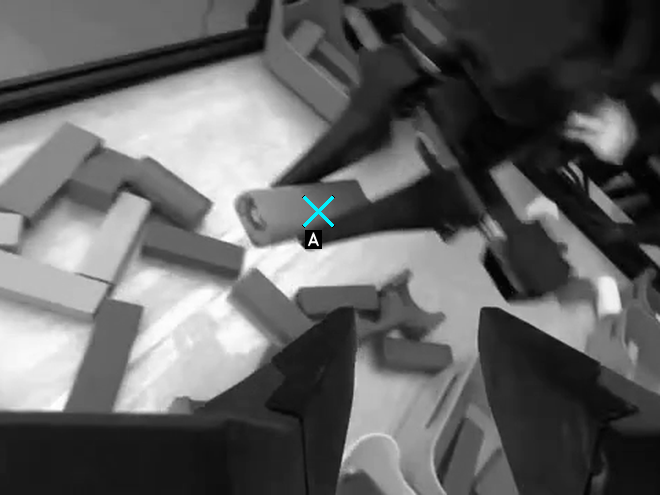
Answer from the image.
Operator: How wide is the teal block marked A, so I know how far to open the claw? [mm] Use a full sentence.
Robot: The physical width of the teal block marked A comes out to 23 mm.
